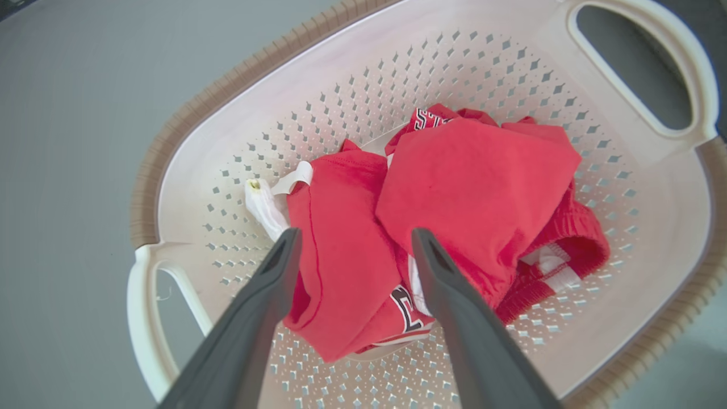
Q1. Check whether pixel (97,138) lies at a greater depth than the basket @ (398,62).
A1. Yes

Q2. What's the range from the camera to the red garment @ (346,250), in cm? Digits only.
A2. 19

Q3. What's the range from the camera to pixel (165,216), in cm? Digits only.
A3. 17

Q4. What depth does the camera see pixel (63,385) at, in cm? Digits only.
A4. 29

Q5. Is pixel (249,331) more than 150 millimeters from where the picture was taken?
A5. No

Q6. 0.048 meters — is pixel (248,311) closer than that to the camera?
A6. No

